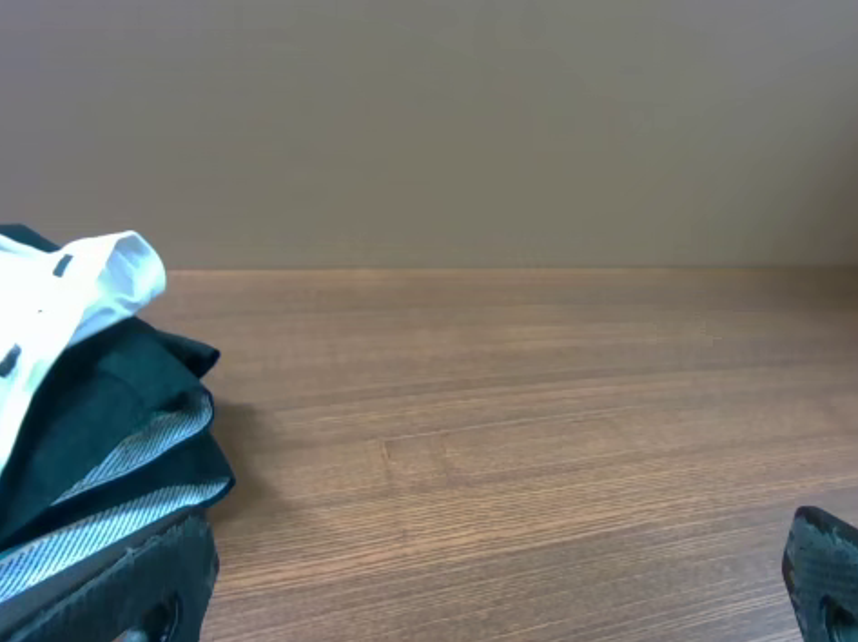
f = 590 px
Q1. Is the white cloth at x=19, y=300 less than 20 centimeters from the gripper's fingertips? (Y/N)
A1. N.

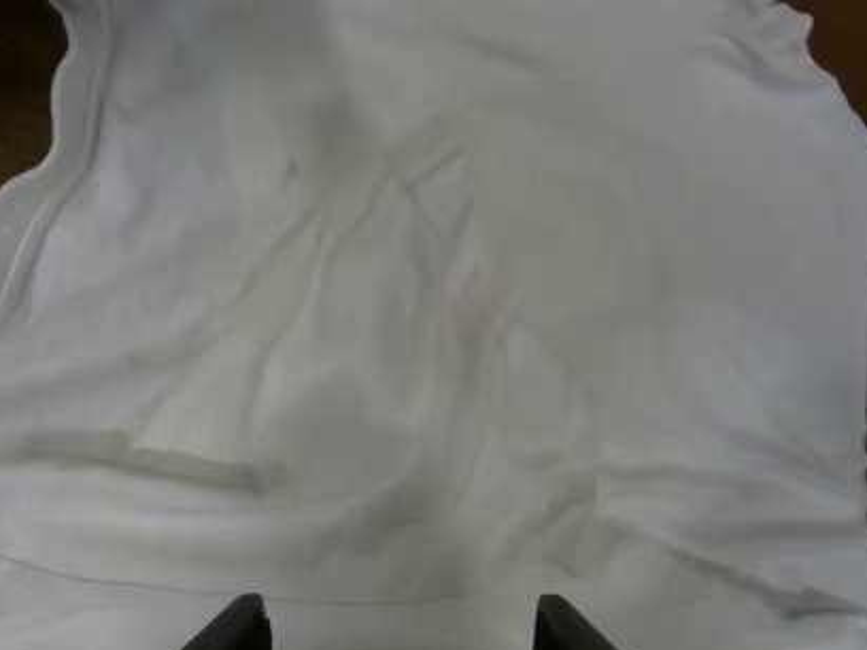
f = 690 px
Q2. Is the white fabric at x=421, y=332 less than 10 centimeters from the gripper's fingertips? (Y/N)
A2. N.

